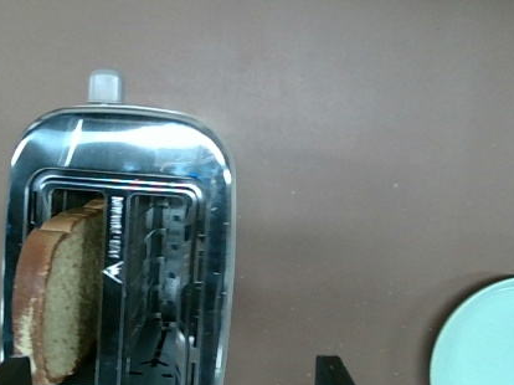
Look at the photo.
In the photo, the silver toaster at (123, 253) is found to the left of the gripper.
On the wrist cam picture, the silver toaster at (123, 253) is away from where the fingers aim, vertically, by 0.2 cm up.
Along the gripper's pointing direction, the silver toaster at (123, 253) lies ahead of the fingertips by 15.8 cm.
